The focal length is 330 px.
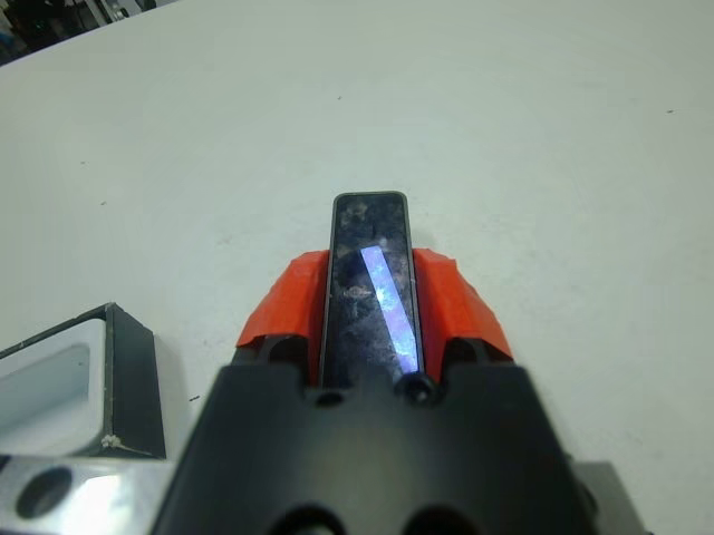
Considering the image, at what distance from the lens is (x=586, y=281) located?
0.139 meters

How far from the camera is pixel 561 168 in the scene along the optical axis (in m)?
0.174

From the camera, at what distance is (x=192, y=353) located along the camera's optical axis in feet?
0.457

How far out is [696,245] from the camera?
5.58 inches

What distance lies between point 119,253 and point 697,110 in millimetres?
337

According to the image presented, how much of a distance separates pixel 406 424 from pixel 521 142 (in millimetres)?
190

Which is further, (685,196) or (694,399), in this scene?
(685,196)

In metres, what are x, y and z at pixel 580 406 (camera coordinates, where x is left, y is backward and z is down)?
(-0.073, -0.114, 0.040)

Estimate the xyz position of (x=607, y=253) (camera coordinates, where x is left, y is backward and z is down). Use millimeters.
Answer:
(-104, -145, -16)

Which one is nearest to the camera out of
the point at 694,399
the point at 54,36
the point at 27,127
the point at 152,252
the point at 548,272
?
the point at 694,399

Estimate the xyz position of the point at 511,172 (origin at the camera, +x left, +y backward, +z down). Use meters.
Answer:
(-0.076, -0.177, -0.062)

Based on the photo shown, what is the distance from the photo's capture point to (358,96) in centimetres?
23.2

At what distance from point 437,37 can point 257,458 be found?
0.323m

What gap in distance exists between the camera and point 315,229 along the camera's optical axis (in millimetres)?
170

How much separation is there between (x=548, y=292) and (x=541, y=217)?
0.042m

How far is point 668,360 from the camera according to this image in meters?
0.119

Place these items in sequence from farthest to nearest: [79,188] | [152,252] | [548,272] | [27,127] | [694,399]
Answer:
[27,127] → [79,188] → [152,252] → [548,272] → [694,399]

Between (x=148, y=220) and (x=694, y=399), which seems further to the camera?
(x=148, y=220)

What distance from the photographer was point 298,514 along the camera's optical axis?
4.3 cm

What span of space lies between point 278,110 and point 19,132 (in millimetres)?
229

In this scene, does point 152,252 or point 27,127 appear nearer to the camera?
point 152,252

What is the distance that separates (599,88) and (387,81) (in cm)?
13.7

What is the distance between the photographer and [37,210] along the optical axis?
20.4 cm
